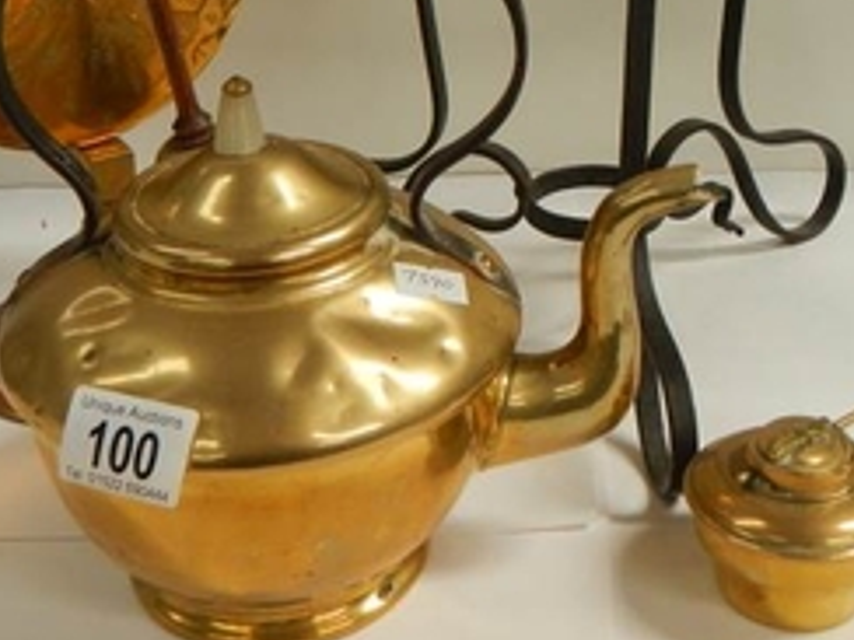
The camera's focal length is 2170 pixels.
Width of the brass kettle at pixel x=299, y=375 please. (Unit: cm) Just about 24.0 centimeters.
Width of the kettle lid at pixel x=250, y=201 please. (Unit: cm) Just about 9.1 centimeters.
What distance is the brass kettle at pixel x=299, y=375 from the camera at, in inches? Somewhere near 27.8 inches.
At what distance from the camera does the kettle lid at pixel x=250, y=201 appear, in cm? I'd say 72.6 centimeters.
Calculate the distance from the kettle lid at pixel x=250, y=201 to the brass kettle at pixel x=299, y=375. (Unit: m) The distance is about 0.062 meters.
